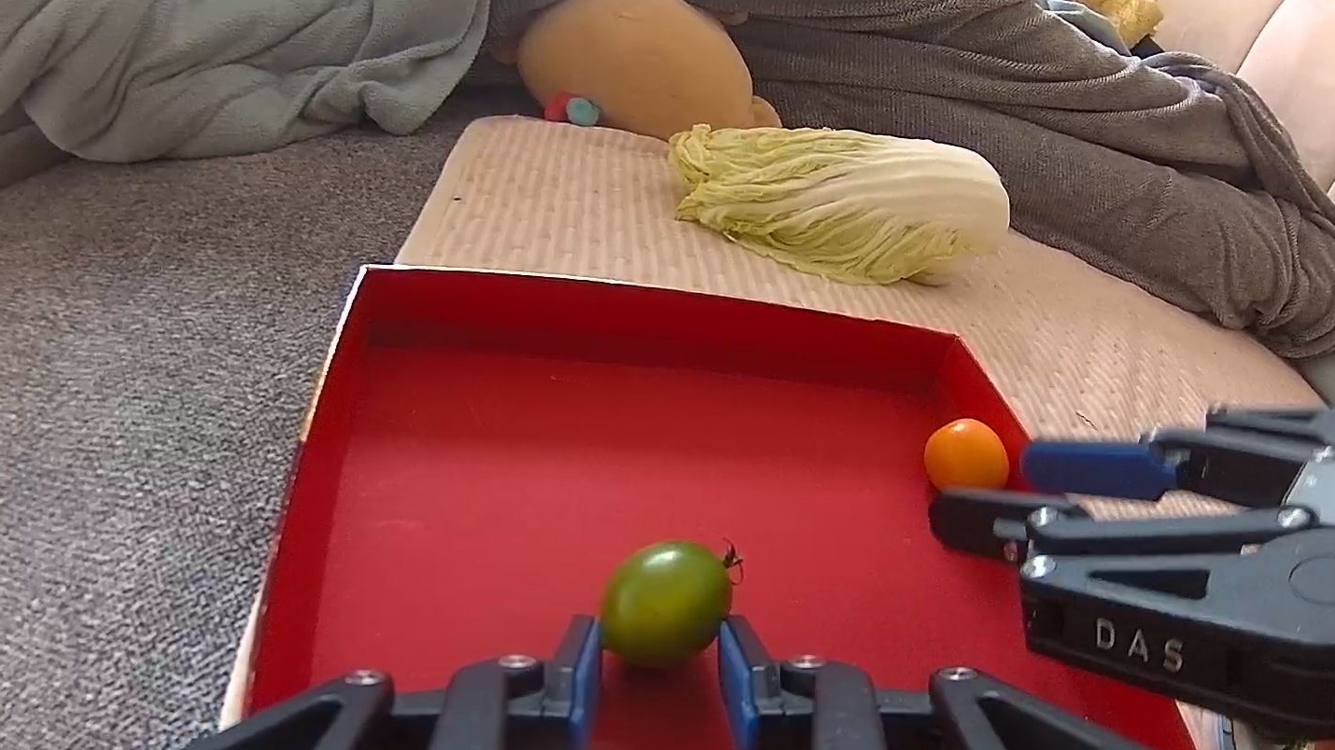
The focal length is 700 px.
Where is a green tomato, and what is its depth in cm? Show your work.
Position in the image: (664, 604)
Edges: (602, 597), (729, 611)
Span in pixels = √((729 − 602)² + (611 − 597)²) = 128 px
True span ≈ 2.8 cm
Depth = focal length × true span ÷ span in pixels = 700 × 2.8 ÷ 128 = 15.3 cm
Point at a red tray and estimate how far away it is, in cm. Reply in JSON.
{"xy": [495, 487], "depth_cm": 20.3}
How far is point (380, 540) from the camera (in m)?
0.181
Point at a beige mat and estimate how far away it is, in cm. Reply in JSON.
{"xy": [570, 199], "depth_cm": 35.0}
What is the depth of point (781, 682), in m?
0.112
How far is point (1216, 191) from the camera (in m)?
0.468
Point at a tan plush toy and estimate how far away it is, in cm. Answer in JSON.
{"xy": [634, 58], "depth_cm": 41.6}
